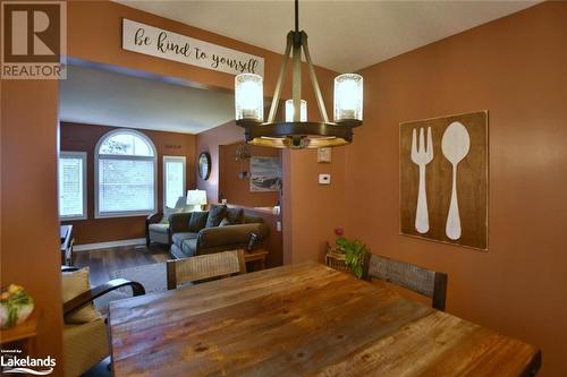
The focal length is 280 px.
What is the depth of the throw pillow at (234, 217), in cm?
421.9
